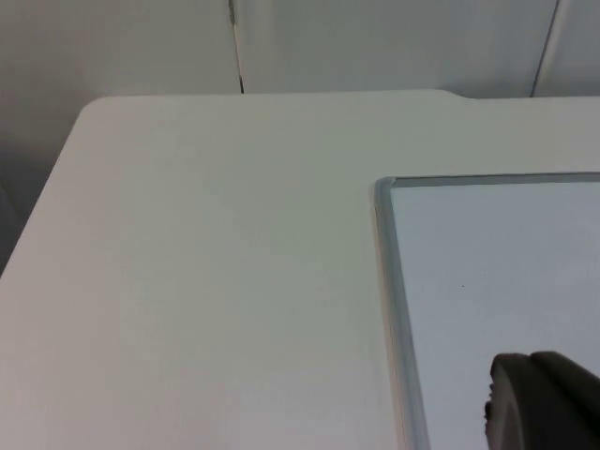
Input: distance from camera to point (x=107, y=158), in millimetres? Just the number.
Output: 680
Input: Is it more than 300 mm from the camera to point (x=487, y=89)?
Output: yes
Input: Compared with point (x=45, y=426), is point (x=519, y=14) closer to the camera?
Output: no
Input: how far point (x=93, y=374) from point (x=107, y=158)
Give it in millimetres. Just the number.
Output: 301
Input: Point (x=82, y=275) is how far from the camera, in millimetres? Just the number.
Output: 544
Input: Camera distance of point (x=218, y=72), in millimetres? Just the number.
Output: 768
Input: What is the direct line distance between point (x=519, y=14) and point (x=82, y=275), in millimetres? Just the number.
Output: 598
